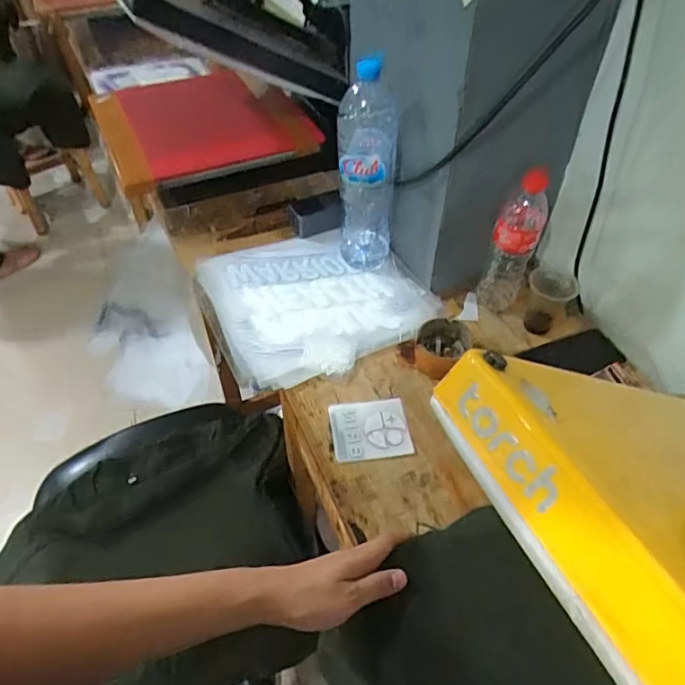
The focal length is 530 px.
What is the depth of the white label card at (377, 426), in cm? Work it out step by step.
Endpoints: (330, 435), (408, 425)
Real span ≈ 10.4 cm
Span in pixels = √((408 - 330)² + (435 - 425)²) = 79 px
Depth = focal length · real span / span in pixels = 530 · 10.4 / 79 = 69.8 cm
